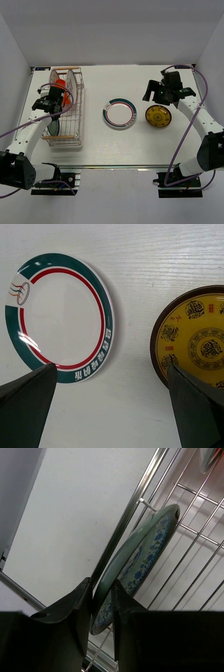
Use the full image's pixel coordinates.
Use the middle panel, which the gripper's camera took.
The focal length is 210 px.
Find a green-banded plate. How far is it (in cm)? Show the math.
Pixel: (59, 324)
Opposite edges: (59, 253), (59, 382)
Size in pixels = 382 − 253 = 129 px
True size ≈ 19.5 cm
Depth = focal length × true size ÷ size in pixels = 210 × 19.5 ÷ 129 = 31.7 cm
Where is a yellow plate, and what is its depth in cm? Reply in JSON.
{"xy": [219, 342], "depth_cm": 25.7}
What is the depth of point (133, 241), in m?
0.27
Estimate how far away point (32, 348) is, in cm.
35.8
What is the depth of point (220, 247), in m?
0.24
